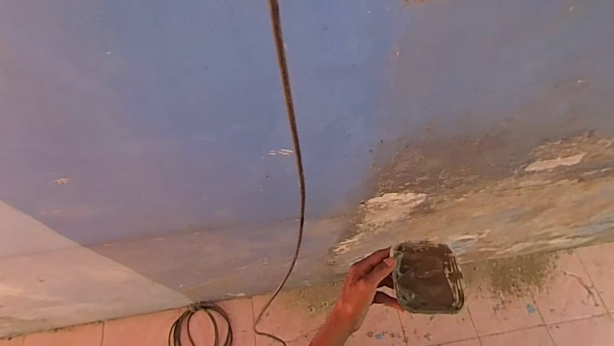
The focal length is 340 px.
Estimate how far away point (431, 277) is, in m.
0.54
